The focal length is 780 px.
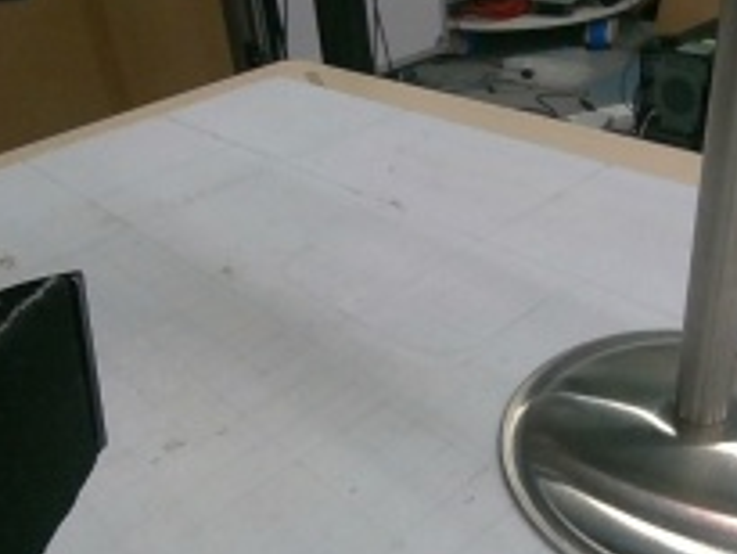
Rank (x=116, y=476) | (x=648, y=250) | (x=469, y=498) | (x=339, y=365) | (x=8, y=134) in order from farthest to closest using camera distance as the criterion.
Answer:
(x=8, y=134) > (x=648, y=250) > (x=339, y=365) > (x=116, y=476) > (x=469, y=498)

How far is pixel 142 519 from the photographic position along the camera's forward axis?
29.8 centimetres

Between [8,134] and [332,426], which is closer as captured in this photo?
[332,426]

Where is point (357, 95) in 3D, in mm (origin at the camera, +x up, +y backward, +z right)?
(165, -709, -9)

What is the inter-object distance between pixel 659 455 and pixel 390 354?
13.1 cm

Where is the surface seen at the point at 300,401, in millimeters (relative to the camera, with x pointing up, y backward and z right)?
(-55, -347, -30)

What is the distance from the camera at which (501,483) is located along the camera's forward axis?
291 millimetres

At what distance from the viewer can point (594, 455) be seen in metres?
0.289

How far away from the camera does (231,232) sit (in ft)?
1.642

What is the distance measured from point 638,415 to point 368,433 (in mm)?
107

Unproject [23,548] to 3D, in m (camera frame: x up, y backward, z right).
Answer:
(-0.026, -0.076, -0.033)

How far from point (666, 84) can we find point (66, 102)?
135.8 cm

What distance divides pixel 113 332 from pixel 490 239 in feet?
0.705

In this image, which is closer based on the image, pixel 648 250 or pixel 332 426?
pixel 332 426

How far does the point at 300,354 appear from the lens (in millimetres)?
377

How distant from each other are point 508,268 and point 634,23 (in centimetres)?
322.1

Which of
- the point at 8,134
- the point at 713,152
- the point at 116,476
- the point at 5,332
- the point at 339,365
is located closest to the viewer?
the point at 5,332

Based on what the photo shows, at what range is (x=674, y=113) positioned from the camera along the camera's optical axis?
68.95 inches

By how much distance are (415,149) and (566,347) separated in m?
0.265

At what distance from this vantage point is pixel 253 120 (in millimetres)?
683

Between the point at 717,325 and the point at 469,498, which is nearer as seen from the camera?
the point at 717,325

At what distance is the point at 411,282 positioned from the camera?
42.3 centimetres

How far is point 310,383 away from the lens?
35.8cm
